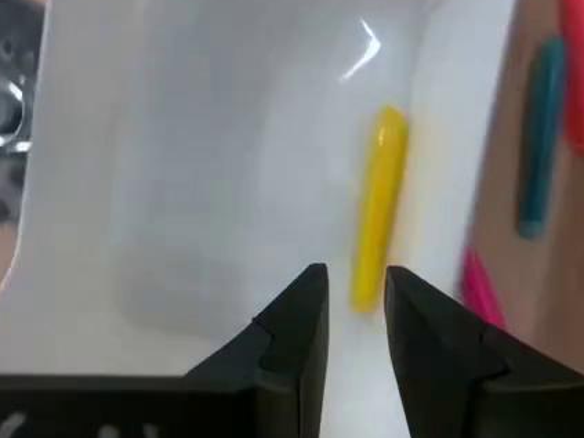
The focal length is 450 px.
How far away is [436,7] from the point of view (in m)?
0.19

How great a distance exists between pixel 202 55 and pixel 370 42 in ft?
0.24

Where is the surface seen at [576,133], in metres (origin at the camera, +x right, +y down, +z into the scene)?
(0.125, -0.038, 0.186)

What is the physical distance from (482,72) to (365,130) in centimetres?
5.7

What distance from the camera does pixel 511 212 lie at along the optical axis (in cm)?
19.4

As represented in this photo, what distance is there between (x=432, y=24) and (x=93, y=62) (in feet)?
0.46

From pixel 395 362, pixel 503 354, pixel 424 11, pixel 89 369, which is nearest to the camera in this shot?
pixel 503 354

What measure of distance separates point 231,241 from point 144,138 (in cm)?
5.8

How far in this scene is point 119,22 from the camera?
183mm

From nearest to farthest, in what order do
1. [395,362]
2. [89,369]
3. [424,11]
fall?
[395,362]
[424,11]
[89,369]

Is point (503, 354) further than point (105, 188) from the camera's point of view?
No

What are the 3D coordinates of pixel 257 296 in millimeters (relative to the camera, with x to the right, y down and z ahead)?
(-15, 35, 203)

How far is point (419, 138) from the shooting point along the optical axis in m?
0.19

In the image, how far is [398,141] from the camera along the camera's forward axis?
0.626 ft

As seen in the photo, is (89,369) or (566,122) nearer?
(566,122)

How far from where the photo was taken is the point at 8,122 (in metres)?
0.18

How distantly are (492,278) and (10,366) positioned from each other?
21.7 cm

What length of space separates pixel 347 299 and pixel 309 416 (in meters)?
0.13

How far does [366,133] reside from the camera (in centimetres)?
19.3

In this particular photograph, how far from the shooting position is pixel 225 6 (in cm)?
19.1

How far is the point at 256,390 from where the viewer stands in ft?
0.12

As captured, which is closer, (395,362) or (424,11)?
(395,362)

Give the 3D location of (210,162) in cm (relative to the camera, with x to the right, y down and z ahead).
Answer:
(-3.5, -2.5, 19.8)
